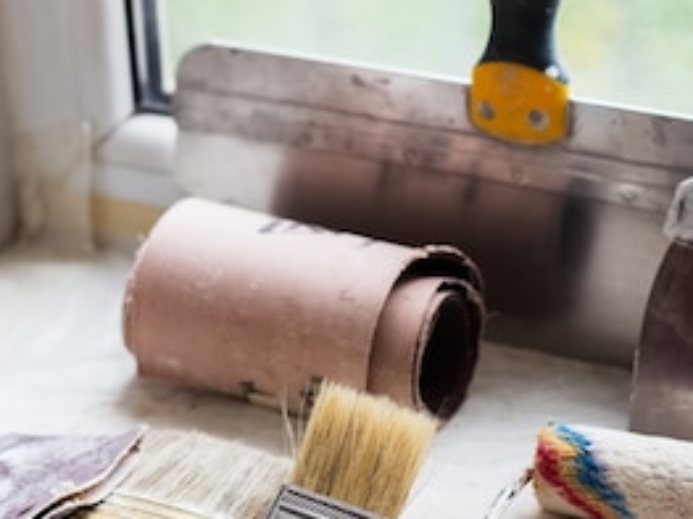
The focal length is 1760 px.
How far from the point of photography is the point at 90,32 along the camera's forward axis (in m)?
1.20

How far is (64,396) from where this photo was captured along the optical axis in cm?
110

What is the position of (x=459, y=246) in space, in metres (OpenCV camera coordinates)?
(0.07, -0.01, 1.12)

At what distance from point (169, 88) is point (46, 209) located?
5.0 inches

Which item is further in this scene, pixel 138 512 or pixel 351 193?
pixel 351 193

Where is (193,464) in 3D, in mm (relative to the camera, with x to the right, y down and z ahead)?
(-86, 116, 986)

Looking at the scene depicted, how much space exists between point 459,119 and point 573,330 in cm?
16

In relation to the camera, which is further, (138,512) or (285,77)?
(285,77)

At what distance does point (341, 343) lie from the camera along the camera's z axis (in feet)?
3.36

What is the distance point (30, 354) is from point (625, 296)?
385mm

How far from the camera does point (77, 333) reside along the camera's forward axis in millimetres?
1168

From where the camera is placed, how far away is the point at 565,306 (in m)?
1.12

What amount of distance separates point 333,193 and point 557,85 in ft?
0.58

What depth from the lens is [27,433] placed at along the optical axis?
1054 mm

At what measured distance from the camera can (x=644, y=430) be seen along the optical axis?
1.03 meters

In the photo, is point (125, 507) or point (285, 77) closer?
point (125, 507)

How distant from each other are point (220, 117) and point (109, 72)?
0.11 meters

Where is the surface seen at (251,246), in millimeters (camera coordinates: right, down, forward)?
(-58, -8, 1067)

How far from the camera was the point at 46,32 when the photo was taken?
1.21 meters

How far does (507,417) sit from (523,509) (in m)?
0.10

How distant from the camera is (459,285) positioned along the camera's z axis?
1.06 meters
